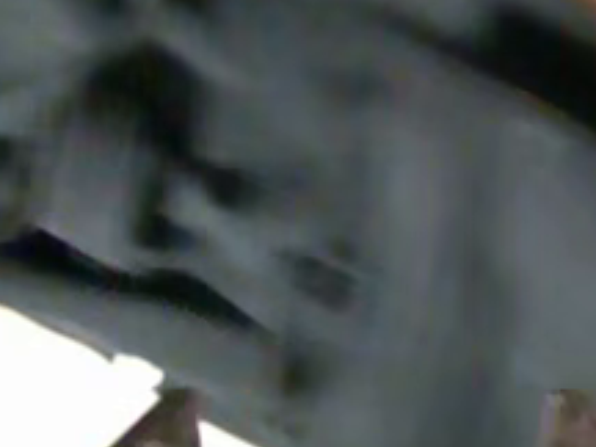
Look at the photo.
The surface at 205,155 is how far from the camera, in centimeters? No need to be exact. It's 24 cm away.
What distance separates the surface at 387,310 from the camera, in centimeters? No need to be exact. Roughly 23 cm.
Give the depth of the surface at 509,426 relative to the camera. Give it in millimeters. It's roughly 228 mm from the lens.
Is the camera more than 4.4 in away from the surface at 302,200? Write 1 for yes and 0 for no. 1
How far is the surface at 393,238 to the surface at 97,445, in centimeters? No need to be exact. 15 cm or so.
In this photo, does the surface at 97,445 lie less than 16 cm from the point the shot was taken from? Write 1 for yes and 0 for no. 0
